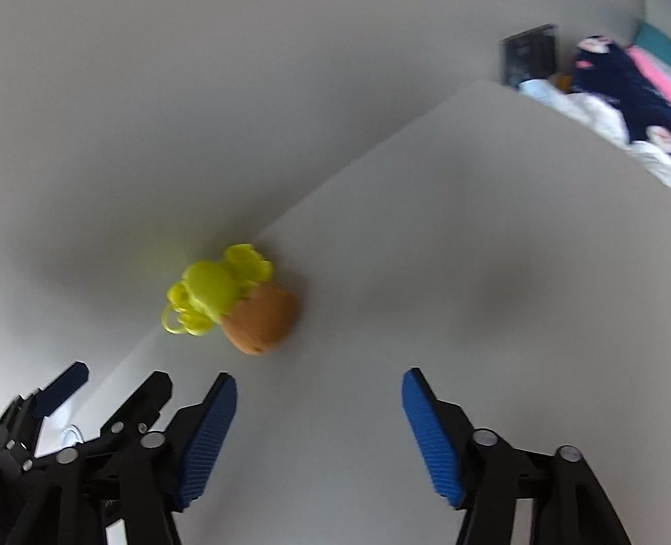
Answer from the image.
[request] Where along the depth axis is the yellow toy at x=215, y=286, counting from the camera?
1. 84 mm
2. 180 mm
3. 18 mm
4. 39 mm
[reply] 2.
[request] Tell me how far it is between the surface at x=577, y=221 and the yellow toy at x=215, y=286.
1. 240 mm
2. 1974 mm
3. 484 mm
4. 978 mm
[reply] 1.
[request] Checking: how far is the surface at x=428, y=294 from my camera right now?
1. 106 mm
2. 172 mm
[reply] 2.
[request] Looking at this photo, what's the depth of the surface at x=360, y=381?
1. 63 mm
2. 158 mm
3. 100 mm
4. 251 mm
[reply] 2.
